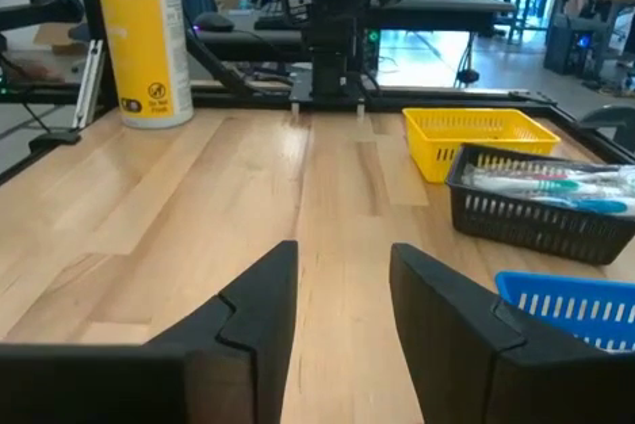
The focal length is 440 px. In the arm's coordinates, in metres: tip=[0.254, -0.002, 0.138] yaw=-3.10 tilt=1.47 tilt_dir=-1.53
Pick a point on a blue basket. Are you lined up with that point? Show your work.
Blue basket: pixel (626, 316)
Going straight down, the gripper lands: below the picture
Gap right in the picture ≈ 0.180 m
Gap up in the picture ≈ 0.111 m
Picture right, in the arm's axes = (cos(yaw), sin(yaw)) = (cos(-3.10), sin(-3.10)) = (-0.999, -0.042)
Picture up, in the arm's axes = (-sin(yaw), cos(yaw)) = (0.042, -0.999)
Move = gap right × picture right + gap up × picture up = 0.180 × (-0.999, -0.042) + 0.111 × (0.042, -0.999) = (-0.175, -0.118) m
New position = tip + move = (0.254, -0.002) + (-0.175, -0.118) = (0.079, -0.120) m
Distance to move = √((-0.175)² + (-0.118)²) = 0.211 m
Lined up (within 0.02 m)? 0.211 ≥ 0.02, so no
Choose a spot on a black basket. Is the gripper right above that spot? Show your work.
Black basket: pixel (586, 236)
Going straight down, the gripper lands: below the picture
Gap right in the picture ≈ 0.214 m
Gap up in the picture ≈ 0.208 m
Picture right, in the arm's axes = (cos(yaw), sin(yaw)) = (cos(-3.10), sin(-3.10)) = (-0.999, -0.042)
Picture up, in the arm's axes = (-sin(yaw), cos(yaw)) = (0.042, -0.999)
Move = gap right × picture right + gap up × picture up = 0.214 × (-0.999, -0.042) + 0.208 × (0.042, -0.999) = (-0.205, -0.217) m
New position = tip + move = (0.254, -0.002) + (-0.205, -0.217) = (0.049, -0.219) m
Distance to move = √((-0.205)² + (-0.217)²) = 0.299 m
Lined up (within 0.02 m)? 0.299 ≥ 0.02, so no
